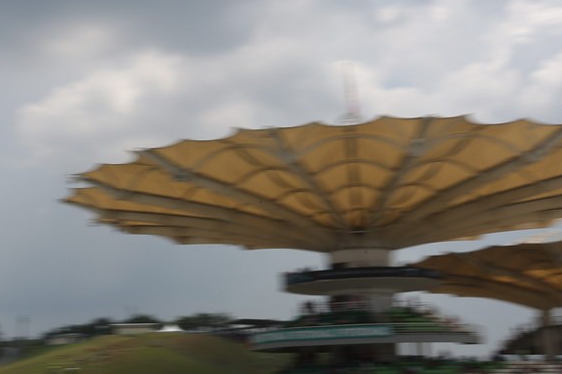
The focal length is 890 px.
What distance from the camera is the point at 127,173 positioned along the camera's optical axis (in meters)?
51.6

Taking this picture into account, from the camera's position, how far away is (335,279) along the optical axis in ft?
198

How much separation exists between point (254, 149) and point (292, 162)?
2.44 m

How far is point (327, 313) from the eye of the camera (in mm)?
60077

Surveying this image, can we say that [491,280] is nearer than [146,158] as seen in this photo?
No

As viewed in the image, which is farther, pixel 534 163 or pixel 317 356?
pixel 317 356

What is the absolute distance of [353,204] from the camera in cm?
5604

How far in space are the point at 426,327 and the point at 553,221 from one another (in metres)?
12.5

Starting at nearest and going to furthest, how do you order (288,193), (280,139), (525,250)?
1. (280,139)
2. (288,193)
3. (525,250)

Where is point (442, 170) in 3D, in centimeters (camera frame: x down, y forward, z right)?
(-95, 5015, 881)

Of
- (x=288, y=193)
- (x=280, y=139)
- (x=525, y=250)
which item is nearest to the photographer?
(x=280, y=139)

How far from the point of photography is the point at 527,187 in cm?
5319

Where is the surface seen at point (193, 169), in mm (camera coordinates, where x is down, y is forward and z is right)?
(-946, 48653, -4792)

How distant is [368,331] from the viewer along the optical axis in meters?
54.7

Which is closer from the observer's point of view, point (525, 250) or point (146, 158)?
point (146, 158)

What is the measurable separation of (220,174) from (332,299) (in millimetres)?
17057

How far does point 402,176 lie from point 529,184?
7811mm

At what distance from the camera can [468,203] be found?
5618 cm

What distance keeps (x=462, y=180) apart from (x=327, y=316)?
13.7 metres

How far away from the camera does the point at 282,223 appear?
2331 inches

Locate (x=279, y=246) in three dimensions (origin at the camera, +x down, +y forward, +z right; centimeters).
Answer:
(432, 6678, -21)

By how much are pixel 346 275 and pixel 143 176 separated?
16.3 meters

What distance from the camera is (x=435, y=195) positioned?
5438 centimetres
